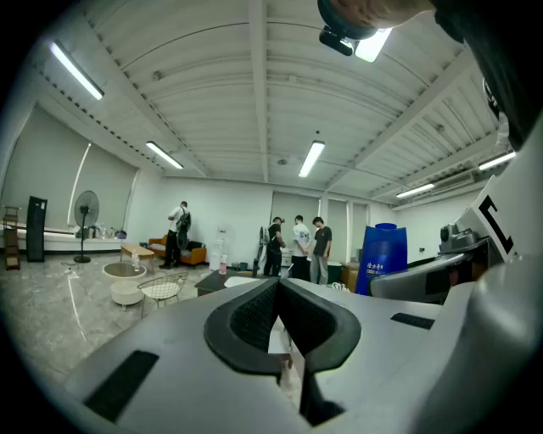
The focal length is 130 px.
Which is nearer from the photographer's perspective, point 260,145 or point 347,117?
point 347,117

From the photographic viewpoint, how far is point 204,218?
3561 mm

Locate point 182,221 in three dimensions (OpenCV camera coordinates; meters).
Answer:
(-2.154, 0.126, 2.681)

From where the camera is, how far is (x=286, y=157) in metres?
2.69

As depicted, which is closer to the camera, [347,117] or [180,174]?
[347,117]

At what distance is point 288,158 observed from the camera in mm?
2718

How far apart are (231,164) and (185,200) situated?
194.9 cm

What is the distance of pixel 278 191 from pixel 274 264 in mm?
2167

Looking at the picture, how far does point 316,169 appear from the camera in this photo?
3.09 meters

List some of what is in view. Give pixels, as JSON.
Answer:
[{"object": "blue bottle", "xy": [383, 255]}]

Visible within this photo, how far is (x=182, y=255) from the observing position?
2.80 metres

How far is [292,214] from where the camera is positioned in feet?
12.43

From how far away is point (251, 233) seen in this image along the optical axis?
355.8 centimetres

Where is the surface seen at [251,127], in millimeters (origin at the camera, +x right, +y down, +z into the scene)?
(-363, -1494, 1878)

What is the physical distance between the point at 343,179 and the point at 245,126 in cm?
263.6

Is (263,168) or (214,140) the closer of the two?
(214,140)

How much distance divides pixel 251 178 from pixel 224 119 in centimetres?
199.7

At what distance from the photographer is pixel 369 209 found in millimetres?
3887
